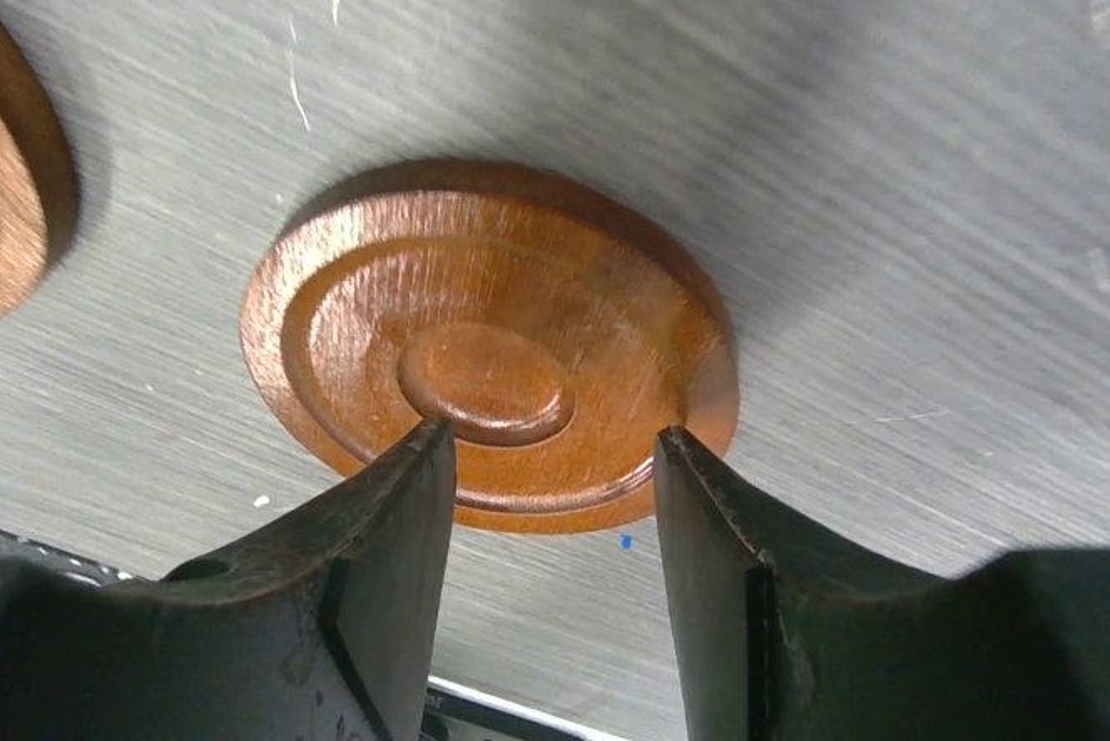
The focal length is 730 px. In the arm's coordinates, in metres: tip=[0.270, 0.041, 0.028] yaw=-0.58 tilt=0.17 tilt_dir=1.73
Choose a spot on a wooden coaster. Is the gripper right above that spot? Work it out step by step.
Wooden coaster: pixel (473, 298)
Spot straight below the gripper: (558, 394)
Gap right in the image: about -0.016 m
Gap up in the image: about 0.025 m
Image right, in the arm's axes = (cos(yaw), sin(yaw)) = (cos(-0.58), sin(-0.58)) = (0.836, -0.548)
Image up, in the arm's axes = (-sin(yaw), cos(yaw)) = (0.548, 0.836)
Move = gap right * image right + gap up * image up = -0.016 * (0.836, -0.548) + 0.025 * (0.548, 0.836) = (0.000, 0.030) m
Goal = tip + move = (0.270, 0.041) + (0.000, 0.030) = (0.270, 0.071) m
Distance to move = sqrt(0.000^2 + 0.030^2) = 0.030 m
Lined up (within 0.02 m)? 0.030 >= 0.02, so no
